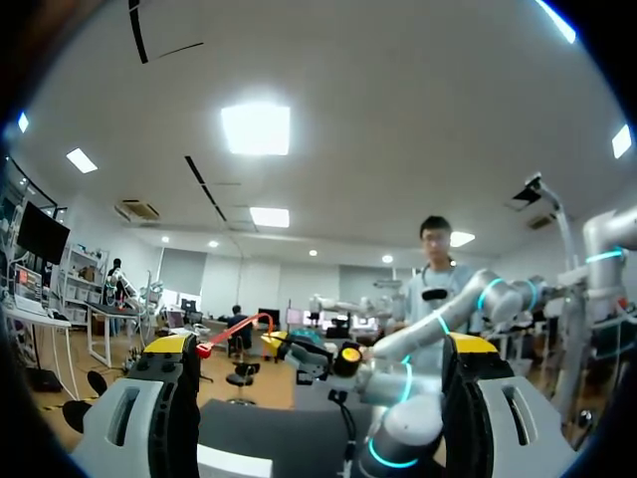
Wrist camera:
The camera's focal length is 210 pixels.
Is the surface at (186,223) in excess of 7 m from the lens?
Answer: No
Which is closest to the camera between the surface at (312,168) and the surface at (246,272)?
Answer: The surface at (312,168)
Guess how far the surface at (282,169) is from the lens. I need it in m.
Answer: 2.24 m
The surface at (401,177) is how far from the surface at (186,223) in m?
Answer: 3.95 m
Is the surface at (154,257) farther from the camera than the surface at (401,177), or is it the other way around?
Answer: The surface at (154,257)
Estimate depth: the surface at (295,293). I need it in m.
Answer: 4.95 m
Measure the straight-line distance from the surface at (246,272) to the surface at (295,293). I need it in m.
Answer: 1.35 m
